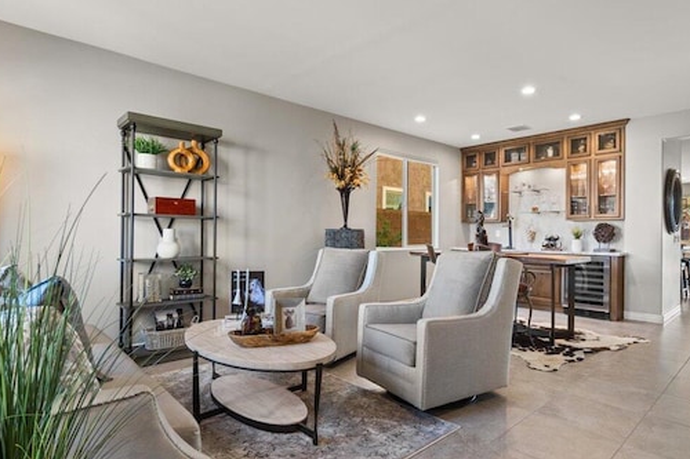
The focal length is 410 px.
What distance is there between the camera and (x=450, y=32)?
10.4 feet

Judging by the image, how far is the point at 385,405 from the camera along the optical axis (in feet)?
8.52

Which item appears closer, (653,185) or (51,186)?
(51,186)

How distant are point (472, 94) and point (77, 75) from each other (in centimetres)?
369

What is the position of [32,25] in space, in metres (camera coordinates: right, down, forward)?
(-2.36, -1.55, 3.44)

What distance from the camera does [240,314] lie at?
3.03 metres

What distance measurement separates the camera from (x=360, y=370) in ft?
9.46

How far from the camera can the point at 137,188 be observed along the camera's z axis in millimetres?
3968

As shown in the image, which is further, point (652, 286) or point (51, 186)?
point (652, 286)

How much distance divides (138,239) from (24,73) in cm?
150

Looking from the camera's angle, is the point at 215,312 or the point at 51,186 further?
the point at 215,312

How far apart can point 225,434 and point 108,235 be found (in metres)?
2.31

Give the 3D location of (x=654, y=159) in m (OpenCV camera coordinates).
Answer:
(3.94, -0.89, 4.95)

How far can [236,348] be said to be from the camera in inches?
91.7

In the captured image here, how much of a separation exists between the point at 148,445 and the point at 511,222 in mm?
6445

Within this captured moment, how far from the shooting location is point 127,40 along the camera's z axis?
3.57 meters

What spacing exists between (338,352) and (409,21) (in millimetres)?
2647

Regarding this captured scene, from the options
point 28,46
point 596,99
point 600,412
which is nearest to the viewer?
point 600,412

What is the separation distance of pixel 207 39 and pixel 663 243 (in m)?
5.58

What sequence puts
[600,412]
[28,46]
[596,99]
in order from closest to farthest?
[600,412]
[28,46]
[596,99]

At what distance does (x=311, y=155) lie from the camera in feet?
16.9

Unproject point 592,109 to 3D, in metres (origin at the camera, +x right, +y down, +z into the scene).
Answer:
(3.04, -1.47, 4.87)

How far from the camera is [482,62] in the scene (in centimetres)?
367
